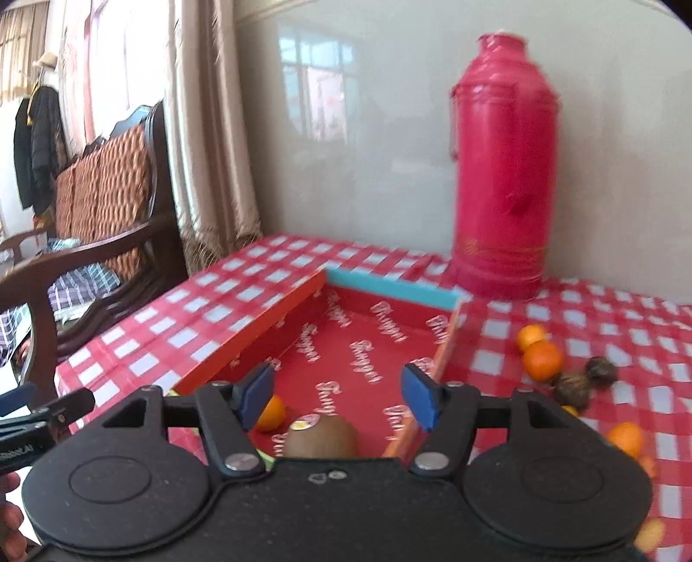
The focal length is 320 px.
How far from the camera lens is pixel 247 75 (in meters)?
0.598

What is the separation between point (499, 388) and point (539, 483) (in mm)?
258

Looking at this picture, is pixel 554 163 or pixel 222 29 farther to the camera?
pixel 222 29

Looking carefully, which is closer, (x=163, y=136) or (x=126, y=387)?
(x=126, y=387)

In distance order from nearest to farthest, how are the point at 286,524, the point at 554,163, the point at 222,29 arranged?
the point at 286,524 → the point at 554,163 → the point at 222,29

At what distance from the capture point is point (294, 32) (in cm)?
49.9

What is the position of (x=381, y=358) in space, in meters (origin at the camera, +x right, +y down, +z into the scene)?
(0.044, 0.065, 0.320)

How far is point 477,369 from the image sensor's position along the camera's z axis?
295 mm

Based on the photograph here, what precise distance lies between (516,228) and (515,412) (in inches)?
13.59

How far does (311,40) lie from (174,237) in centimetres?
57.9

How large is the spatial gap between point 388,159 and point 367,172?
0.165 feet

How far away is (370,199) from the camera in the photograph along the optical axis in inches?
23.52

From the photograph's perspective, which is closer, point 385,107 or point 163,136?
point 385,107

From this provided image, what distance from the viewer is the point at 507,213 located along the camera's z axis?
34.3 centimetres

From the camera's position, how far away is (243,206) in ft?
2.243

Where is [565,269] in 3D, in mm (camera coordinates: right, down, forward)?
(392, -42, 453)

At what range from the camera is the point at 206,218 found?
0.655 m

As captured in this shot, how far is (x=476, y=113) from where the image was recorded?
315 millimetres

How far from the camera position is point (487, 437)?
0.207 meters

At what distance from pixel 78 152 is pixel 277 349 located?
185.0cm

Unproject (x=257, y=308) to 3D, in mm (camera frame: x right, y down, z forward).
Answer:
(-108, 19, 423)

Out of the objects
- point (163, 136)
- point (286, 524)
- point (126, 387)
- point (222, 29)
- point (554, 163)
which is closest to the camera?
point (286, 524)

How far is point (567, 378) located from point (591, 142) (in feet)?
1.254
